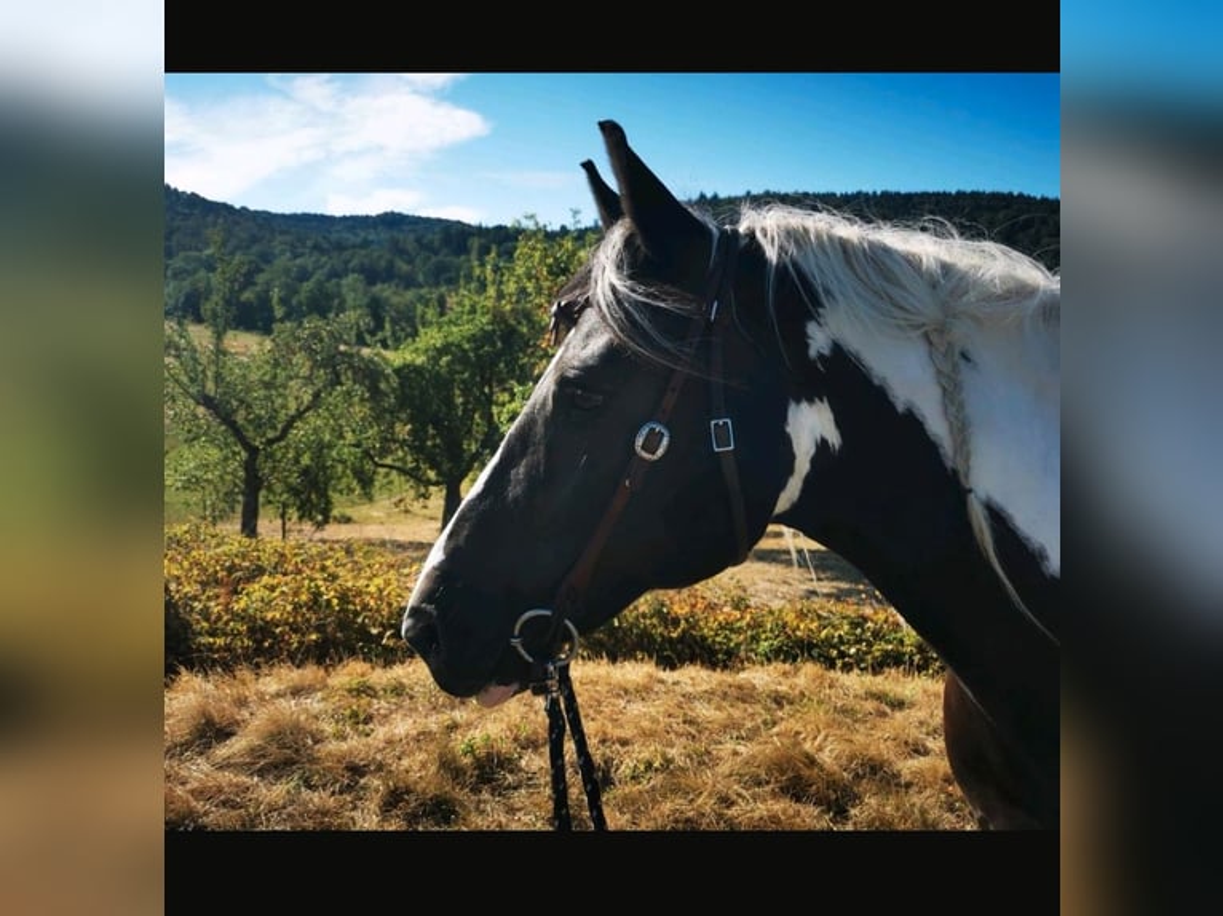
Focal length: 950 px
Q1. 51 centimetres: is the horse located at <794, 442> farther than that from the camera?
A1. yes

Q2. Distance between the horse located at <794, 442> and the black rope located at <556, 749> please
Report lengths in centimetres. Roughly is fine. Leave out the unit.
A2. 49

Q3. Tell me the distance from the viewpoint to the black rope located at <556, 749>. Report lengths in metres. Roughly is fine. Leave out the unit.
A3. 1.20

